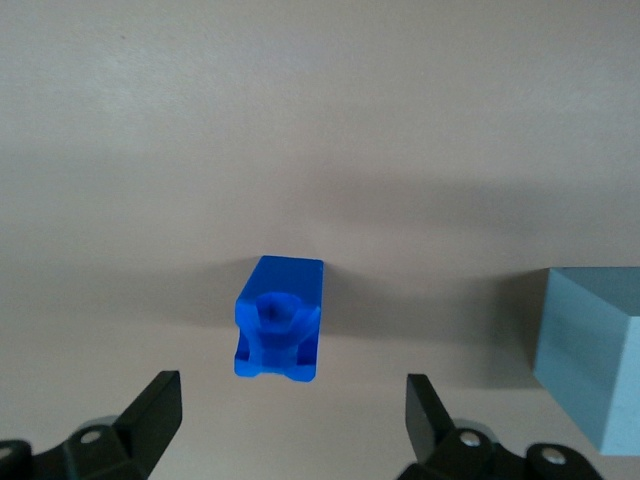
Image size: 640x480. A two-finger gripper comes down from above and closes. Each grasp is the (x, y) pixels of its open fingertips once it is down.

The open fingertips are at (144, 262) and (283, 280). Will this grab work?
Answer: No

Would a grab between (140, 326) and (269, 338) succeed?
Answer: No

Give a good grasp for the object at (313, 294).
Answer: [[223, 320], [337, 327]]

